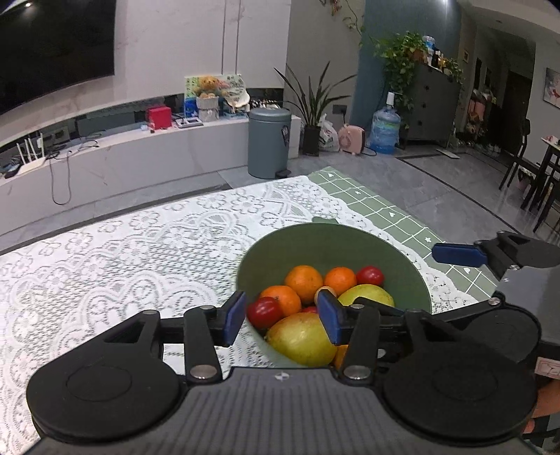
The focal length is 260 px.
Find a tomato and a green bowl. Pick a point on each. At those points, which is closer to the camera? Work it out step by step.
Tomato: pixel (265, 312), depth ≈ 23.9 cm
Green bowl: pixel (323, 247), depth ≈ 32.4 cm
Comparison: 23.9 < 32.4
Closer: tomato
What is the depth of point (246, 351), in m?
0.258
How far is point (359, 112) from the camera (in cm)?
221.2
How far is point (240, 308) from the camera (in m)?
0.127
